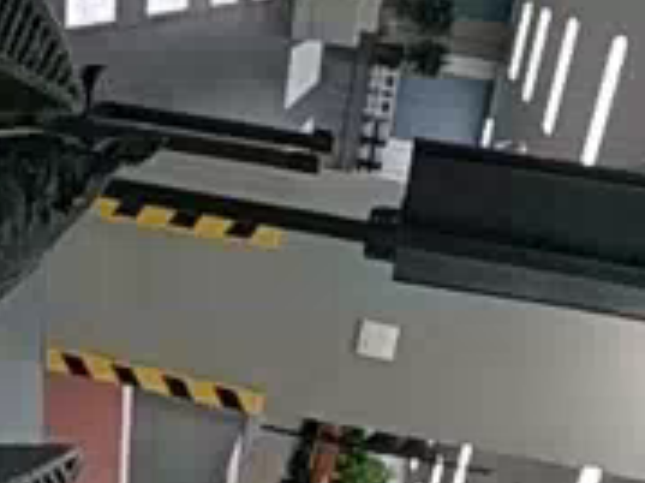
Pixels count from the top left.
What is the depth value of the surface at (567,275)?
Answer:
158.8 centimeters
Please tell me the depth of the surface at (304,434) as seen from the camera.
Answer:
898.3 centimeters
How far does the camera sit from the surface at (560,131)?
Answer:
741.8 centimeters
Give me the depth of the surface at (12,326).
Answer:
245.6 centimeters
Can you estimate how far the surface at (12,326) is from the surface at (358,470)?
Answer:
733.6 centimeters
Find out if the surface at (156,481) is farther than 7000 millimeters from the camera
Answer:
No
